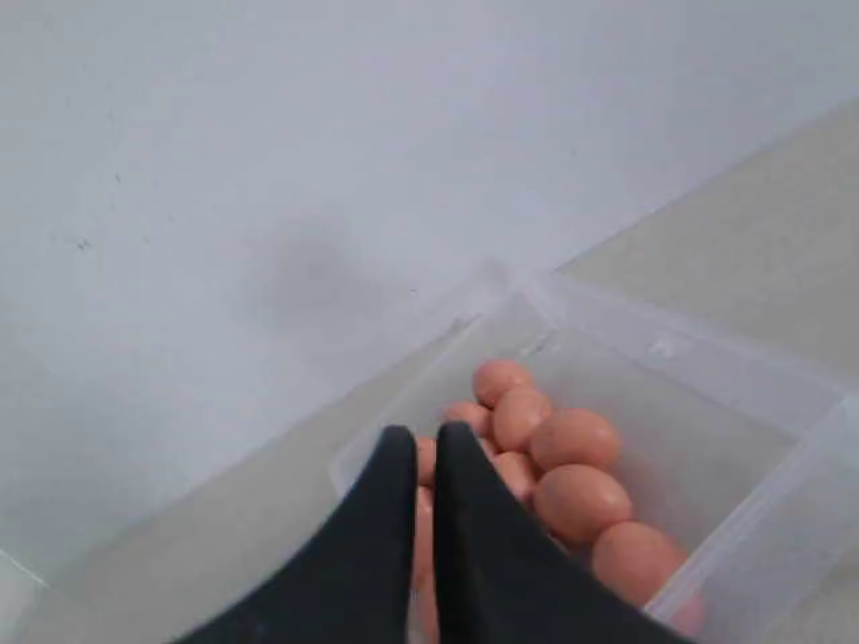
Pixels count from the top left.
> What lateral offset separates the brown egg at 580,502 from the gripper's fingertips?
8.5 centimeters right or so.
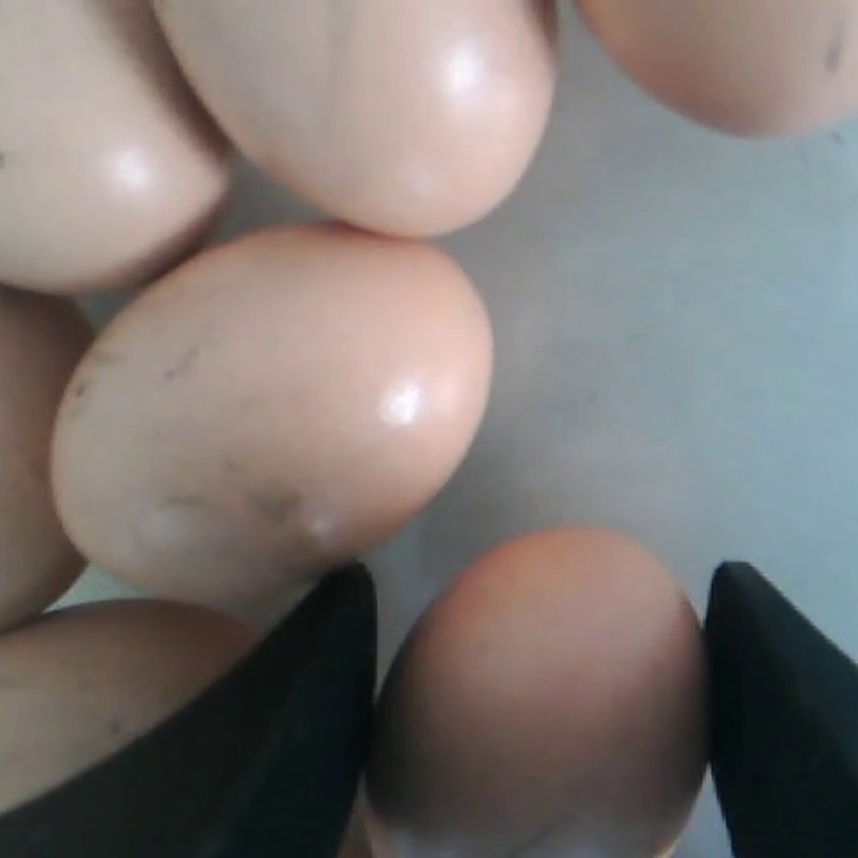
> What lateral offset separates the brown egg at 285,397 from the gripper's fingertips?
2.6 centimeters left or so.
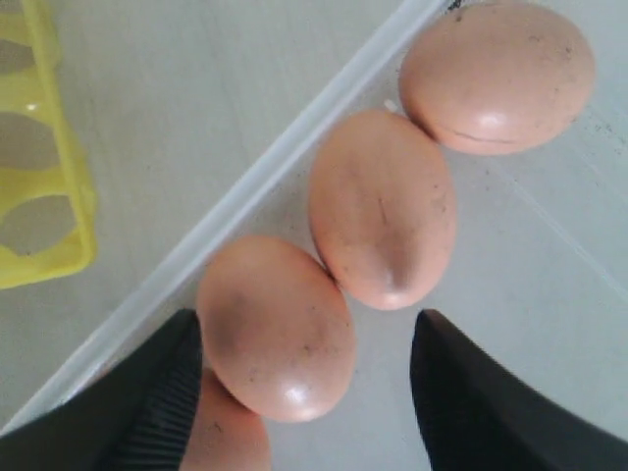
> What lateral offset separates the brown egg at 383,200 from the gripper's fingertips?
1.9 centimeters right or so.
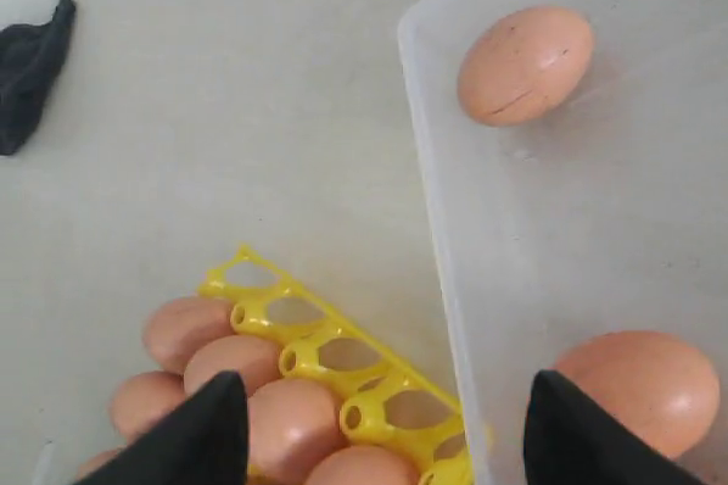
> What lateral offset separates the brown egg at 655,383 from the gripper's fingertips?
8.1 centimeters right or so.
